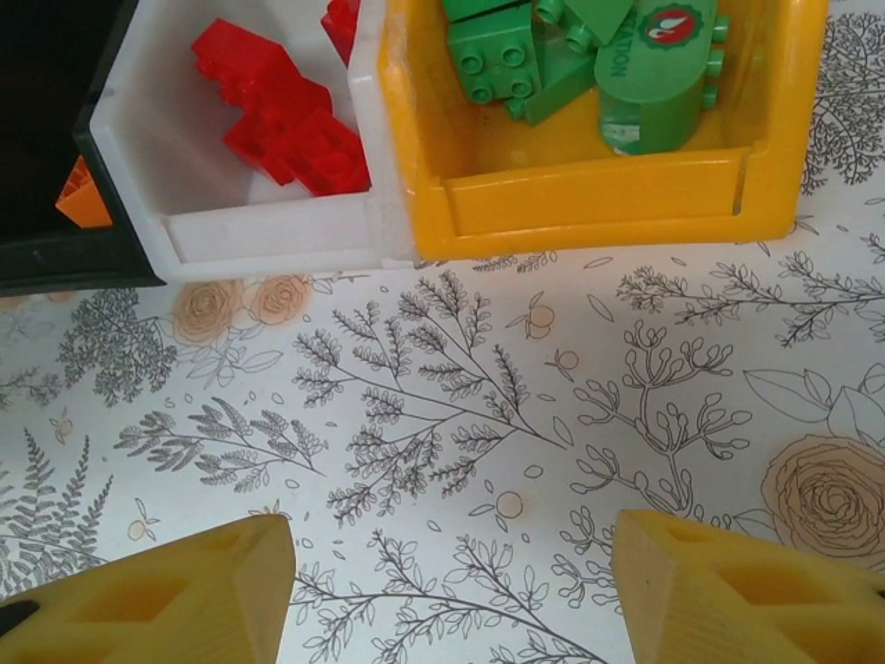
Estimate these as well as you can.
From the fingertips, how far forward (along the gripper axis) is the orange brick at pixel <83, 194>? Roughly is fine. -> Around 20 centimeters.
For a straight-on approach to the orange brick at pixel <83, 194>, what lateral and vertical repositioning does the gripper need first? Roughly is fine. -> Left by 18 centimeters / up by 2 centimeters.
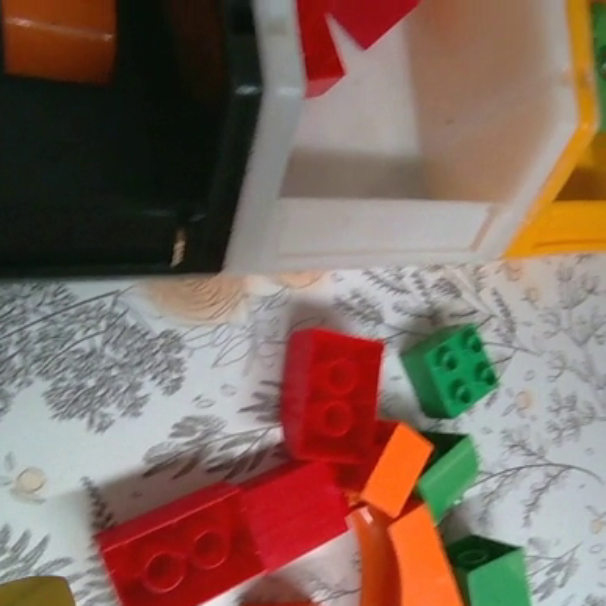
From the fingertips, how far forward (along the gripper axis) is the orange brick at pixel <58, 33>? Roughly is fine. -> Around 15 centimeters.
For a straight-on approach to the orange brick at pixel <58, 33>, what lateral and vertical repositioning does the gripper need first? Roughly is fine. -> Left by 10 centimeters / up by 9 centimeters.
